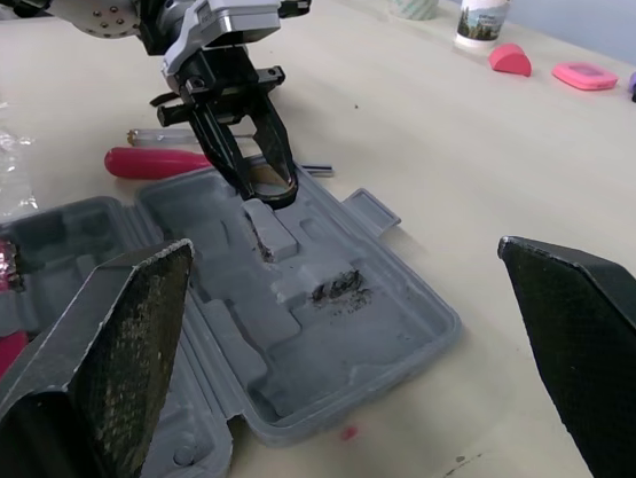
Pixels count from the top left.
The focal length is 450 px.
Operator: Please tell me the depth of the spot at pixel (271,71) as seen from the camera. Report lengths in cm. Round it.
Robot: Somewhere near 32 centimetres.
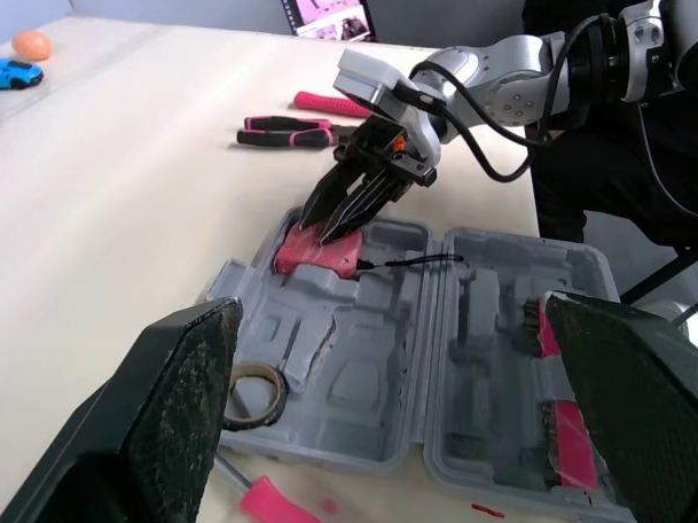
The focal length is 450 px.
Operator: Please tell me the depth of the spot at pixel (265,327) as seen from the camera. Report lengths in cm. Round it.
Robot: Somewhere near 28 centimetres.
